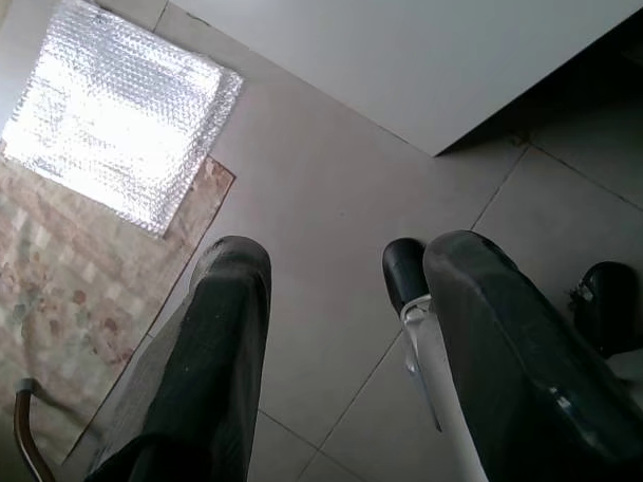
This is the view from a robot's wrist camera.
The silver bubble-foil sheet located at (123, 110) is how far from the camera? 0.690 m
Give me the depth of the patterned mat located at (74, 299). 0.754 m
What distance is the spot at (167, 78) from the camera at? 0.674 m
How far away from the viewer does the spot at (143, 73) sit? 0.678 m
